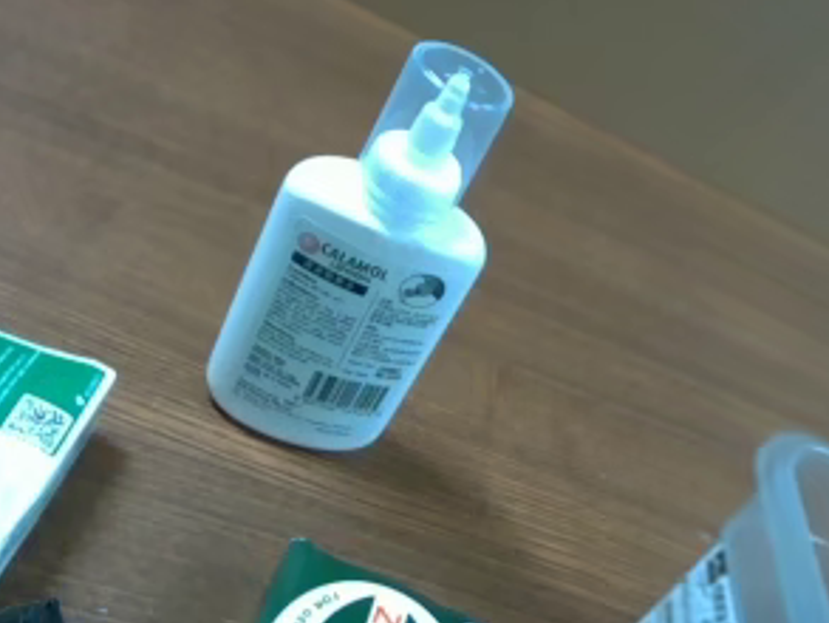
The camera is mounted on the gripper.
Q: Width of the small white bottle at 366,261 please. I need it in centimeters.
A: Close to 6.1 centimeters.
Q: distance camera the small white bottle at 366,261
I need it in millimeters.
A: It's about 259 millimeters away.
